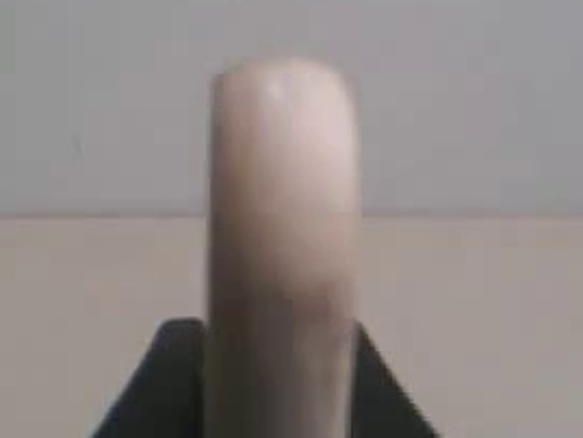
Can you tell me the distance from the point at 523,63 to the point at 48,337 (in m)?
0.251

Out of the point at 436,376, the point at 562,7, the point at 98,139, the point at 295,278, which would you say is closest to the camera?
the point at 295,278

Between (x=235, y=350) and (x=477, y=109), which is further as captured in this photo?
(x=477, y=109)

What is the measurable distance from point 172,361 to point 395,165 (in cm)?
43.6

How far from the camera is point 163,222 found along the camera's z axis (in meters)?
0.560

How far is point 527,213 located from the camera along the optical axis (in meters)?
0.543

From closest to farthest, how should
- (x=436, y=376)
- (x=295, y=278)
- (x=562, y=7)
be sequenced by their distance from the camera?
(x=295, y=278) < (x=436, y=376) < (x=562, y=7)

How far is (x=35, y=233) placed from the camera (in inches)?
22.08

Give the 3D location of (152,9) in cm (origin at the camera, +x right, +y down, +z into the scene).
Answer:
(-6.6, -10.0, 50.3)

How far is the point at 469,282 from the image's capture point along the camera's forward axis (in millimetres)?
499

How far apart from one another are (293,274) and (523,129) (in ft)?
1.488

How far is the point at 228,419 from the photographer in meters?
0.085

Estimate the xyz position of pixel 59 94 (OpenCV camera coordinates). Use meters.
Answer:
(-0.117, -0.063, 0.533)

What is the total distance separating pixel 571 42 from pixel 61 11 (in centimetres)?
24.2

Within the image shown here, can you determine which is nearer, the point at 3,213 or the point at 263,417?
the point at 263,417

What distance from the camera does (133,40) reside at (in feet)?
1.683

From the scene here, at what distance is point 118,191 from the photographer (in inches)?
22.06

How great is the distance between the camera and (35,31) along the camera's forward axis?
1.691ft

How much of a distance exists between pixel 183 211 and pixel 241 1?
0.406ft

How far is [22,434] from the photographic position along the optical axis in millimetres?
434

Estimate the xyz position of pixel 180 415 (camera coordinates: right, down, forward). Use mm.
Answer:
(-10, 17, 95)

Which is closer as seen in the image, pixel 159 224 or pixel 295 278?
pixel 295 278

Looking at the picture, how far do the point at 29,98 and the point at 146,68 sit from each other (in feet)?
0.213
